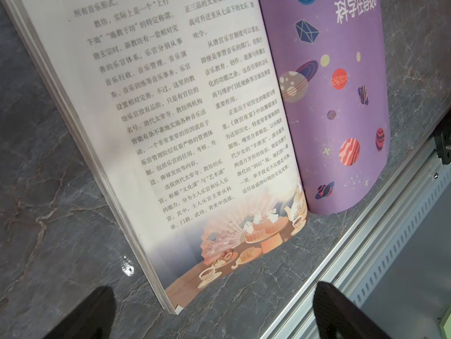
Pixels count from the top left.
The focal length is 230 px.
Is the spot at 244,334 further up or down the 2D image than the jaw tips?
Down
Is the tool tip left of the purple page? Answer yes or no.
Yes
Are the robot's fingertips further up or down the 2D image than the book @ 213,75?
Down
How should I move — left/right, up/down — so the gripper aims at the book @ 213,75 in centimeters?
Left: 0.1cm / up: 6.4cm
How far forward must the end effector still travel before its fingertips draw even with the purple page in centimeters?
15.9cm
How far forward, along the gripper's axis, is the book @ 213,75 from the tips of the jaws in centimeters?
14.1cm
